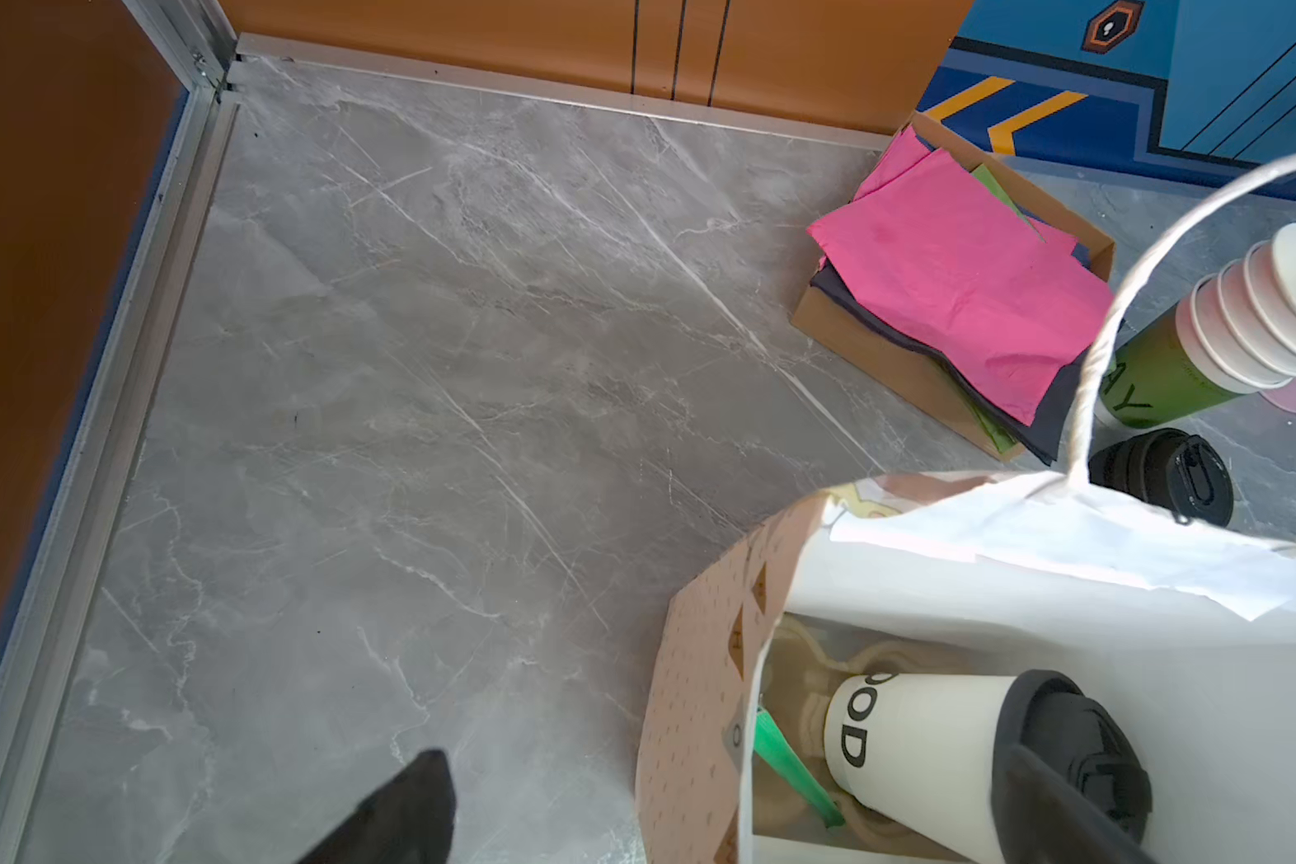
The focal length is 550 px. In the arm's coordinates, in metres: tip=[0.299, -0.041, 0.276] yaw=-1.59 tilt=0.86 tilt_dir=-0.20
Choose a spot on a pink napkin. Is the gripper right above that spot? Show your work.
Pink napkin: at (946, 265)
Going straight down, the gripper lands at: (633, 721)
Error right in the image ≈ 0.231 m
Error up in the image ≈ 0.311 m
Image right, in the arm's axes = (cos(yaw), sin(yaw)) = (cos(-1.59), sin(-1.59)) = (-0.019, -1.000)
Image up, in the arm's axes = (-sin(yaw), cos(yaw)) = (1.000, -0.019)
Move = error right × image right + error up × image up = 0.231 × (-0.019, -1.000) + 0.311 × (1.000, -0.019) = (0.307, -0.237) m
Target = tip + move = (0.299, -0.041) + (0.307, -0.237) = (0.606, -0.278) m
Length of the move = √(0.307² + (-0.237)²) = 0.388 m
Lined up (within 0.02 m)? 0.388 ≥ 0.02, so no
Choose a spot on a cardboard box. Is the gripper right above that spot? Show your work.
Cardboard box: at (919, 368)
Going straight down, the gripper lands at: (633, 721)
Error right in the image ≈ 0.199 m
Error up in the image ≈ 0.224 m
Image right, in the arm's axes = (cos(yaw), sin(yaw)) = (cos(-1.59), sin(-1.59)) = (-0.019, -1.000)
Image up, in the arm's axes = (-sin(yaw), cos(yaw)) = (1.000, -0.019)
Move = error right × image right + error up × image up = 0.199 × (-0.019, -1.000) + 0.224 × (1.000, -0.019) = (0.220, -0.203) m
Target = tip + move = (0.299, -0.041) + (0.220, -0.203) = (0.519, -0.244) m
Length of the move = √(0.220² + (-0.203)²) = 0.299 m
Lined up (within 0.02 m)? 0.299 ≥ 0.02, so no
